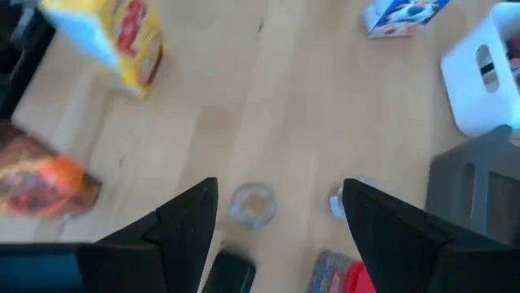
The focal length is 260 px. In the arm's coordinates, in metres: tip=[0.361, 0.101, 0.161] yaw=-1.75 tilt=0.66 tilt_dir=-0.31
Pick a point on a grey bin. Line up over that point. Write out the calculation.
Grey bin: at (474, 184)
Spot straight below the gripper: (257, 207)
Gap right in the image ~ 0.198 m
Gap up in the image ~ 0.021 m
Image right, in the arm's axes = (cos(yaw), sin(yaw)) = (cos(-1.75), sin(-1.75)) = (-0.178, -0.984)
Image up, in the arm's axes = (-sin(yaw), cos(yaw)) = (0.984, -0.178)
Move = gap right * image right + gap up * image up = 0.198 * (-0.178, -0.984) + 0.021 * (0.984, -0.178) = (-0.015, -0.199) m
New position = tip + move = (0.361, 0.101) + (-0.015, -0.199) = (0.346, -0.098) m
Length of the move = sqrt((-0.015)**2 + (-0.199)**2) = 0.200 m
Lined up before moving (within 0.02 m)? 0.200 >= 0.02, so no
